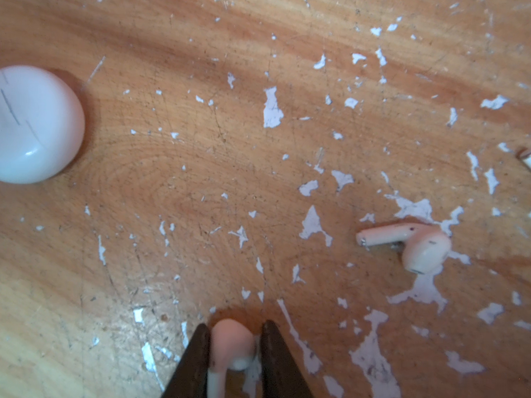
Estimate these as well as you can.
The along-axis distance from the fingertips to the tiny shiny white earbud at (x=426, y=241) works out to 1.0 cm.
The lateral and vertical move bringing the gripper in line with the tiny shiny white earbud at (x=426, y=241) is 7.2 cm to the right and 3.4 cm up.
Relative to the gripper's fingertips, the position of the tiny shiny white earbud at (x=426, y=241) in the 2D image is higher.
